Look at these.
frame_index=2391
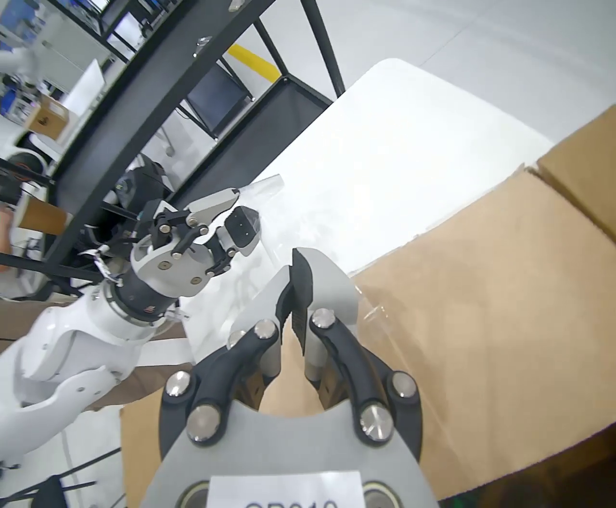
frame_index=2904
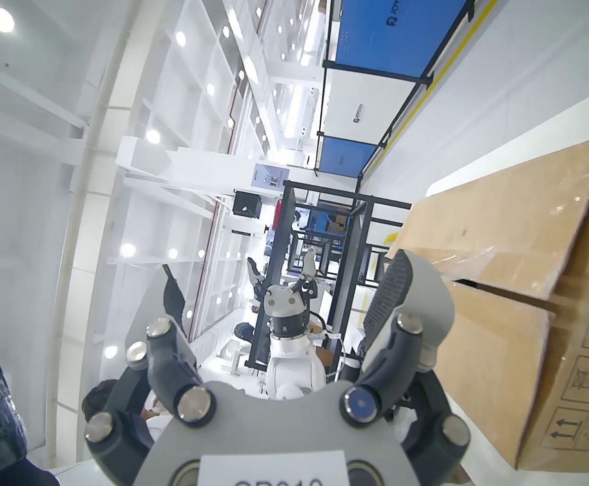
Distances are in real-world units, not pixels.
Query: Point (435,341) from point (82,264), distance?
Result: 412.6 centimeters.
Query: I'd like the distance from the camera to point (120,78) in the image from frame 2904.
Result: 301.6 centimeters.
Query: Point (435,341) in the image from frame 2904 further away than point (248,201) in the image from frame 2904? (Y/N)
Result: N.
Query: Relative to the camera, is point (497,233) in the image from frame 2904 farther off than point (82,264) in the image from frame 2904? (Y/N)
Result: N.
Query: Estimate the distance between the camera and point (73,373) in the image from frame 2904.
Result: 284.9 centimeters.
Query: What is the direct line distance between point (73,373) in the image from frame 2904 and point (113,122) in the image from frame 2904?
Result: 355.1 centimeters.
